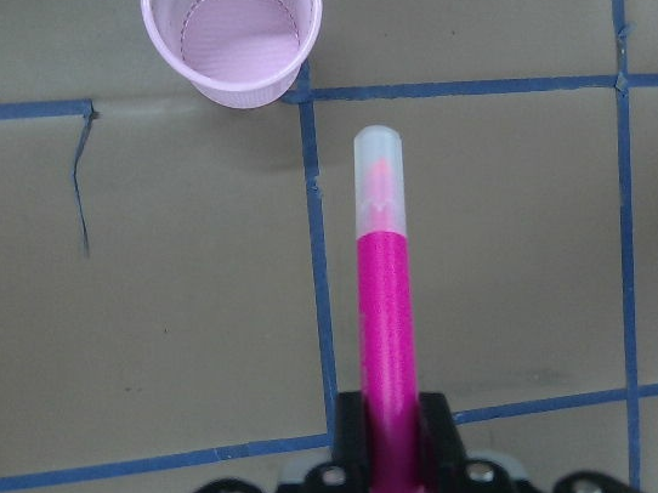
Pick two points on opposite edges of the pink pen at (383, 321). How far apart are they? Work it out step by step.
Physical span ≈ 1.4 cm
Opposite edges: (361, 323), (412, 319)
Apparent span = sqrt((412 - 361)^2 + (323 - 319)^2) = 51 px
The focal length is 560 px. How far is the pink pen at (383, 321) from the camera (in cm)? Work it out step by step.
Depth = focal length * physical span / apparent span = 560 * 1.4 / 51 = 15.4 cm
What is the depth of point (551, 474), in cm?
44.5
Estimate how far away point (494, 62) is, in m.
0.411
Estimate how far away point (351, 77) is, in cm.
39.6
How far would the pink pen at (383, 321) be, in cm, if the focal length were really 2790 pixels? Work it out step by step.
Depth = focal length * physical span / apparent span = 2790 * 1.4 / 51 = 76.6 cm
